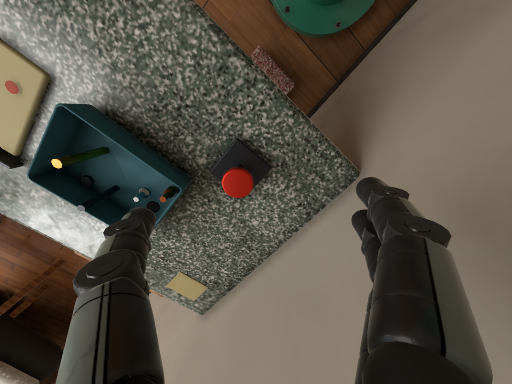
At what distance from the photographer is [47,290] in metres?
1.585

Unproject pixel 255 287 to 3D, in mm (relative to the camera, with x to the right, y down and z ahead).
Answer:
(-1, 223, 446)

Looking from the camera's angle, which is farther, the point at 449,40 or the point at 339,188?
the point at 449,40

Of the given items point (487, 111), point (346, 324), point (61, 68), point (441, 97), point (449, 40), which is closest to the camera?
point (346, 324)

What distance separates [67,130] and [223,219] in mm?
324

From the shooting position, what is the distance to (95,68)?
318 mm

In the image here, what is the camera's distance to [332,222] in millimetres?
378

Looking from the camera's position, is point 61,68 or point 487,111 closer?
point 487,111

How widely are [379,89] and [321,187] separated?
417mm

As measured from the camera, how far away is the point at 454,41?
43.3cm

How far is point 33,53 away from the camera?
0.308 metres

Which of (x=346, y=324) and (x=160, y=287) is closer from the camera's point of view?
(x=346, y=324)

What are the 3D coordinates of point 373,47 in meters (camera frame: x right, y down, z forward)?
(0.544, -0.669, 0.883)

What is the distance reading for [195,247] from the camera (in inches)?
18.39

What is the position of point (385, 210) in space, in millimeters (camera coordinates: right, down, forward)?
(57, 8, 83)

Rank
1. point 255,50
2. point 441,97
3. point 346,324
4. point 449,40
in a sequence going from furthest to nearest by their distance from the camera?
point 255,50
point 449,40
point 441,97
point 346,324

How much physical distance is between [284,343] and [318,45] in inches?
47.11

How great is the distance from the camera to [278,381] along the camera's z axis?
0.870ft

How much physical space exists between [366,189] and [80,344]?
0.131 meters

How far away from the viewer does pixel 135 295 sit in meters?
0.064

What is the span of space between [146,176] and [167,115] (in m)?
0.131

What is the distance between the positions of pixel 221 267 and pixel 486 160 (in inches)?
20.10

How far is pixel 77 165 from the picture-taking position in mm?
378
